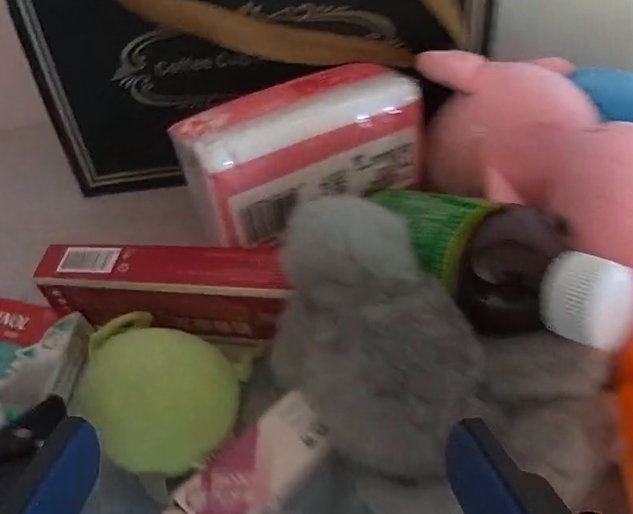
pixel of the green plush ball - (160, 396)
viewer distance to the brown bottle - 5.8 inches
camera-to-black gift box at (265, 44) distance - 9.7 inches
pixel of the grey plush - (378, 341)
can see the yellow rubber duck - N
